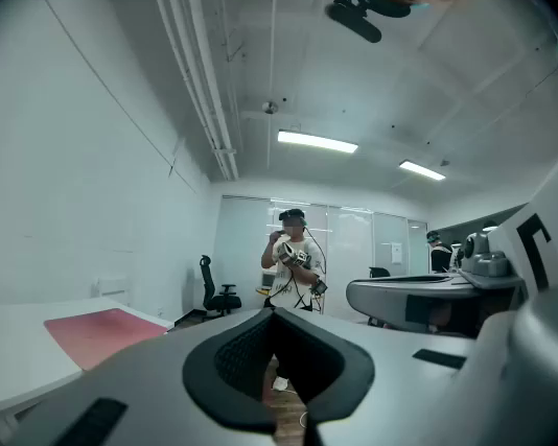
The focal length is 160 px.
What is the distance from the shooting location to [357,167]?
3592mm

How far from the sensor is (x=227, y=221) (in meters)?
2.923

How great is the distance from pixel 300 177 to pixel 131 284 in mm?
3295

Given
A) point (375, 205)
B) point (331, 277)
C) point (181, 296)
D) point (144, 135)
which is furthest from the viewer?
point (375, 205)

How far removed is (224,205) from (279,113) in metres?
1.969

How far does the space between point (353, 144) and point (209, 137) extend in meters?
2.044

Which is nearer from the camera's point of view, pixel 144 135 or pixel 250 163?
pixel 144 135

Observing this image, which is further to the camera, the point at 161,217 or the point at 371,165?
the point at 371,165

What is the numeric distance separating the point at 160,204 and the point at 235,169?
1511 millimetres

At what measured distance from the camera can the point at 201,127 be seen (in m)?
2.229

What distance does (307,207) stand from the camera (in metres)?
3.228

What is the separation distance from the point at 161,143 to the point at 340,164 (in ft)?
11.443

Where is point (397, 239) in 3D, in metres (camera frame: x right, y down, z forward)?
(2.954, 0.375, 3.439)

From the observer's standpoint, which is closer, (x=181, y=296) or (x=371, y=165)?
(x=181, y=296)

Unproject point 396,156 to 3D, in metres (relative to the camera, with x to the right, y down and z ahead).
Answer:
(2.718, -1.570, 3.096)

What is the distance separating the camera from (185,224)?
83.81 inches

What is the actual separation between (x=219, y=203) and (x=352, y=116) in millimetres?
2910

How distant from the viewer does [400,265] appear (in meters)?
3.322

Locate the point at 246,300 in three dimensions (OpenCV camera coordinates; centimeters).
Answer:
(-59.7, 142.7, 265.9)

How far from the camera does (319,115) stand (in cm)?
245.7

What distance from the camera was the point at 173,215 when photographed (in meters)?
1.810

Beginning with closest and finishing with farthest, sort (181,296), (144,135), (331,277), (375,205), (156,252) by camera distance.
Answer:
(144,135)
(156,252)
(181,296)
(331,277)
(375,205)

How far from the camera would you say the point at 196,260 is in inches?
103.54
